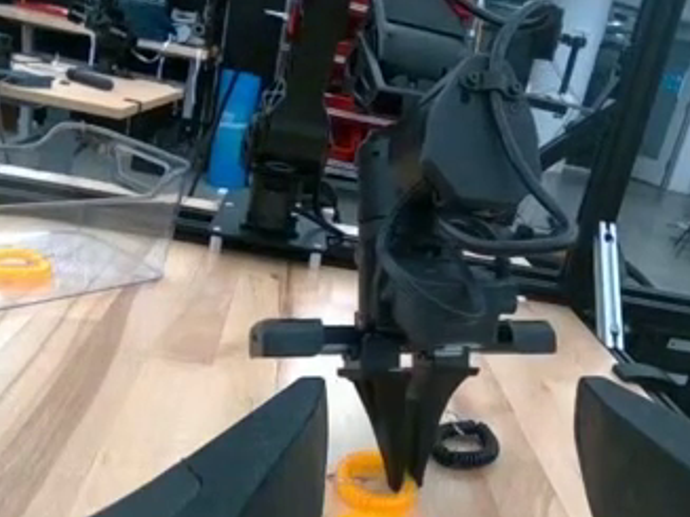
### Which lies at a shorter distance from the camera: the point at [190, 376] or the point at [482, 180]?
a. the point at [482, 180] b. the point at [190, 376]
a

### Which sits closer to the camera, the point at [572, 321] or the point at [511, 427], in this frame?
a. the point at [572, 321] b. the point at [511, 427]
b

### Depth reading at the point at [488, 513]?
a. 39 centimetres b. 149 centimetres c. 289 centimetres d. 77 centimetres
a

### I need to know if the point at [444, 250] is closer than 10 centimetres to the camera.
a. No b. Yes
a

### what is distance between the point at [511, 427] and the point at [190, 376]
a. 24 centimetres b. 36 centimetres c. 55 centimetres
a

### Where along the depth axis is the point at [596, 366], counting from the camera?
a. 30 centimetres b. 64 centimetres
b

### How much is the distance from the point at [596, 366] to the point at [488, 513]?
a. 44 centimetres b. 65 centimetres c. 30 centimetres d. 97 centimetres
c

